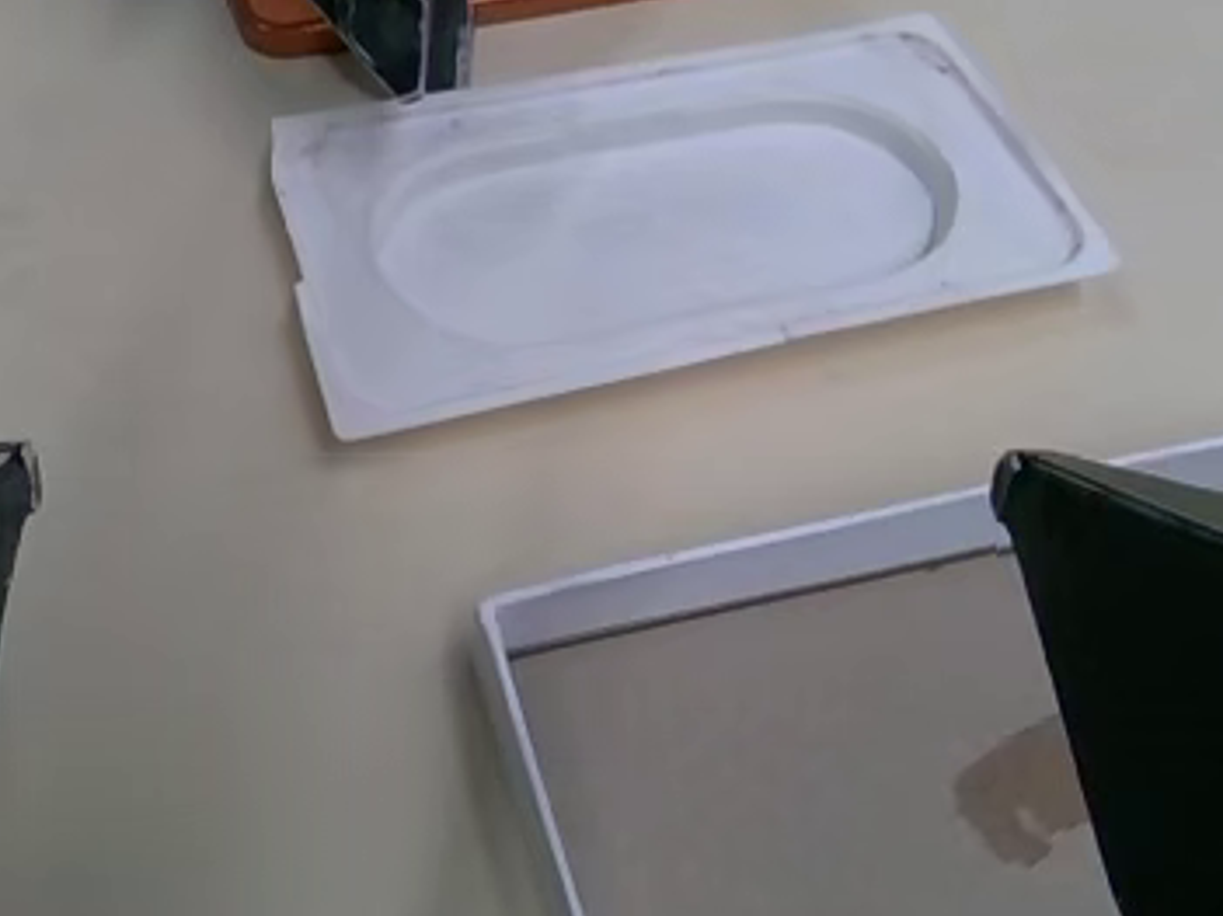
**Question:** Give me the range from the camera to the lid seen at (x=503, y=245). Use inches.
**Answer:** Around 12.0 in.

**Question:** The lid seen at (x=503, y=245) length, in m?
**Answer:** It comes to about 0.173 m.

